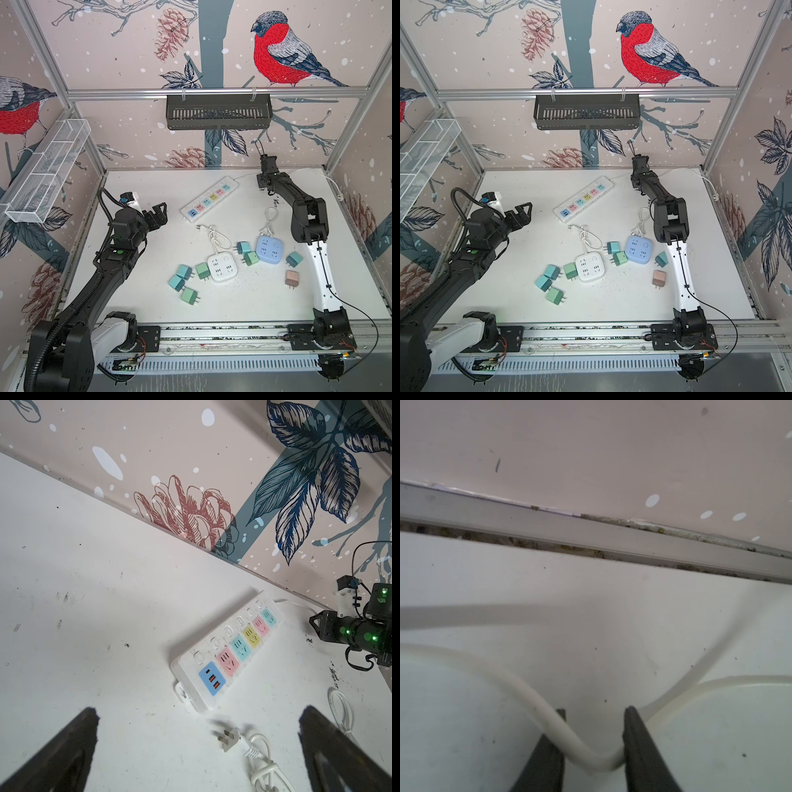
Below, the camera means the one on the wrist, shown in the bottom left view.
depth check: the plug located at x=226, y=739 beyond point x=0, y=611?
Yes.
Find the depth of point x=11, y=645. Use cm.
23.4
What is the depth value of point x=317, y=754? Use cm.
8.3
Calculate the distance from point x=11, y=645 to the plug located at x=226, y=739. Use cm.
27.3
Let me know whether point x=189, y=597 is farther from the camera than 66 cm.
No.
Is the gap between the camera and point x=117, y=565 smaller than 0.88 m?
Yes.
